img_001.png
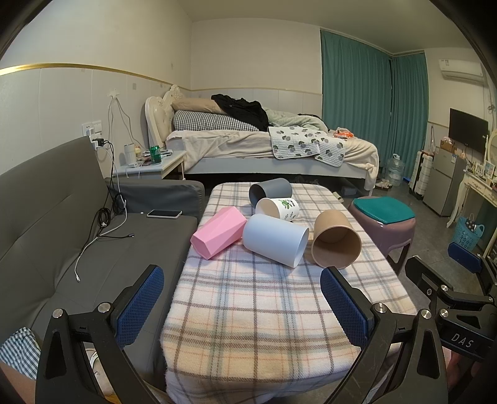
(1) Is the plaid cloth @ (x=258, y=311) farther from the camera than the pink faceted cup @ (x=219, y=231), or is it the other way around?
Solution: the pink faceted cup
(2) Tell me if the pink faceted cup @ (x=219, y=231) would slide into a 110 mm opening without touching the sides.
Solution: yes
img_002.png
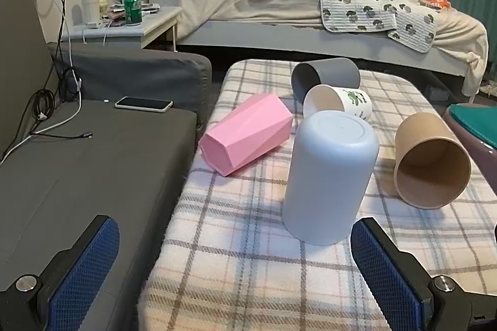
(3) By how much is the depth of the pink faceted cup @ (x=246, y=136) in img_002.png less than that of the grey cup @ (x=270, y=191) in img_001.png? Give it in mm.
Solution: 140 mm
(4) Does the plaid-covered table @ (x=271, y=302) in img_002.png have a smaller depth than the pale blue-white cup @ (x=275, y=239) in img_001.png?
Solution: yes
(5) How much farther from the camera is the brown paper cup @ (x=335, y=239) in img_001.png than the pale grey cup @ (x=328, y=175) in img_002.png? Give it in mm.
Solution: 138 mm
